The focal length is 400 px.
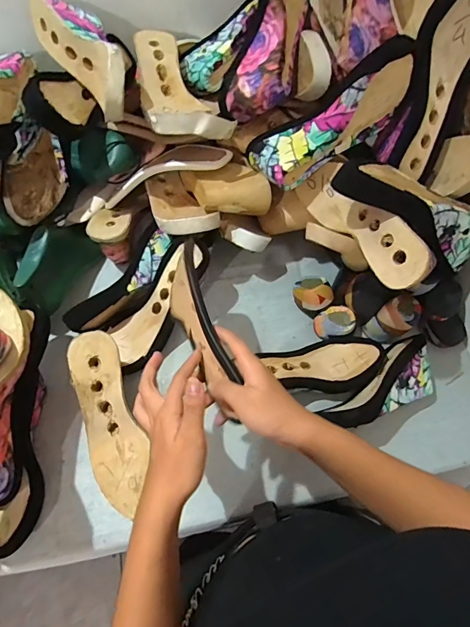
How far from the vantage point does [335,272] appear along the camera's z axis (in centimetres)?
66.8

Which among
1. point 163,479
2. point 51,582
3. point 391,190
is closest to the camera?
point 163,479

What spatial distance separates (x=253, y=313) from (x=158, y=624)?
426 millimetres

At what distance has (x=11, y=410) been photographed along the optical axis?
0.49 m

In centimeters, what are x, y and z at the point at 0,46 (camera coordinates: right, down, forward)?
(-36.7, -41.7, 63.2)

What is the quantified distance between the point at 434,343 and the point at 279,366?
0.25 m

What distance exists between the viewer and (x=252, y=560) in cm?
35.1

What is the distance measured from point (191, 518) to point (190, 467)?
232 millimetres

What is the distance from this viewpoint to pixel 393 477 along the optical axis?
34.4 centimetres

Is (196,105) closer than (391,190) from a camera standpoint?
No

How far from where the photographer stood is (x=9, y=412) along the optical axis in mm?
491

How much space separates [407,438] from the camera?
576 mm

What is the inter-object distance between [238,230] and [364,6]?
1.043 ft

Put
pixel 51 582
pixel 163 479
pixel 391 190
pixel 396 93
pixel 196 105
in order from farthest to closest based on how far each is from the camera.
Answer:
pixel 51 582, pixel 196 105, pixel 396 93, pixel 391 190, pixel 163 479

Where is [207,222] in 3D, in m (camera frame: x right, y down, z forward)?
(-0.038, -0.125, 0.554)

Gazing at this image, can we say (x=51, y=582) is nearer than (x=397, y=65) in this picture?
No

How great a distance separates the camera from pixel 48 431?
563 mm

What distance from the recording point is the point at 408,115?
51.1cm

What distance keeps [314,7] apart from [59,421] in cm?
67.9

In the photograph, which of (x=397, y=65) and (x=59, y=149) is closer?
(x=397, y=65)

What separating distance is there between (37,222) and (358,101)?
0.46 m

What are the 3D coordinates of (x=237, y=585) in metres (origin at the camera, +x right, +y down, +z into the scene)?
(0.002, 0.229, 0.341)

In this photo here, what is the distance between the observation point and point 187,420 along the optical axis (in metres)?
0.34
